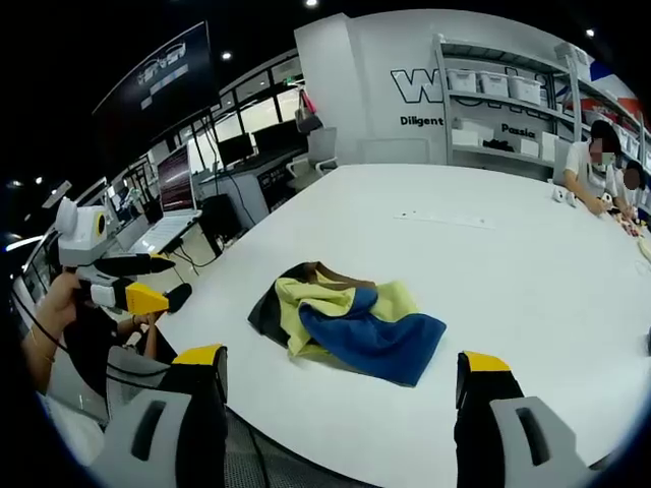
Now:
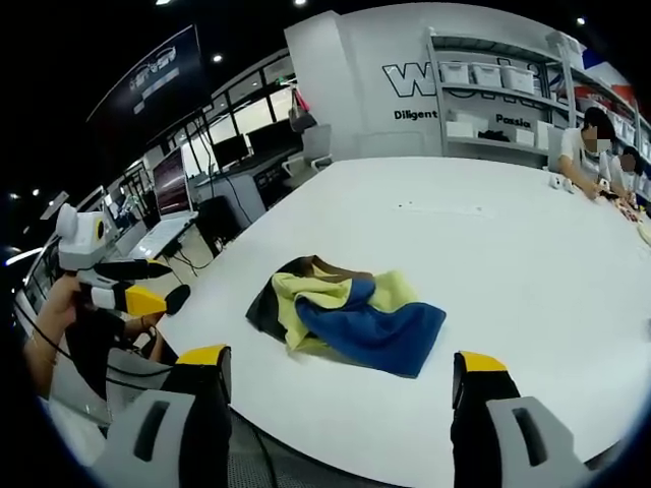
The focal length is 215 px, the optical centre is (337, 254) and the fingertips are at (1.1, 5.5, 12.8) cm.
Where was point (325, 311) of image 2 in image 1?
[328, 319]
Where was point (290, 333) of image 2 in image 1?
[293, 339]
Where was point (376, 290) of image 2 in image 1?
[379, 299]
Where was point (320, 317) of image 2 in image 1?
[323, 324]
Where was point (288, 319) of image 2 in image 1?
[290, 325]
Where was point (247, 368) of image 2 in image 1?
[248, 371]
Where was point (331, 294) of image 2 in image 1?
[334, 302]
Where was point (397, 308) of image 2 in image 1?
[398, 318]
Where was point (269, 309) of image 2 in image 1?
[270, 313]
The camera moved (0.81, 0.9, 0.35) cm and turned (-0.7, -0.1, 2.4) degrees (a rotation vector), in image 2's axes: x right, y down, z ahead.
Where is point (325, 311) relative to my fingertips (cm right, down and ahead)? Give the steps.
Match in image 1: (328, 319)
Lens distortion: small
Without the rotation = (328, 319) rotated by (0.7, 0.1, -2.4) degrees = (331, 316)
Disparity in x = 331 - 325 = 6 px, too small to triangulate
Estimated depth ~ 29.3 cm
Right of the camera ~ -1.8 cm
Down from the camera ~ 8.0 cm
From the fingertips = (right, down, depth) - fingertips = (-1.8, 8.0, 29.3) - (1.1, 5.5, 12.8) = (-2.9, 2.5, 16.5) cm
Would closing now pinch that exact spot? no
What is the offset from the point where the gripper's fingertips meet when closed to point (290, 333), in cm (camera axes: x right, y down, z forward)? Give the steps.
Match in image 1: (293, 339)
Lens distortion: small
Without the rotation = (293, 339) rotated by (0.7, 0.1, -2.4) degrees = (297, 338)
Disparity in x = 297 - 290 = 7 px, too small to triangulate
Estimated depth ~ 27.8 cm
Right of the camera ~ -6.6 cm
Down from the camera ~ 11.0 cm
From the fingertips = (right, down, depth) - fingertips = (-6.6, 11.0, 27.8) - (1.1, 5.5, 12.8) = (-7.7, 5.5, 15.0) cm
Would closing now pinch that exact spot? no
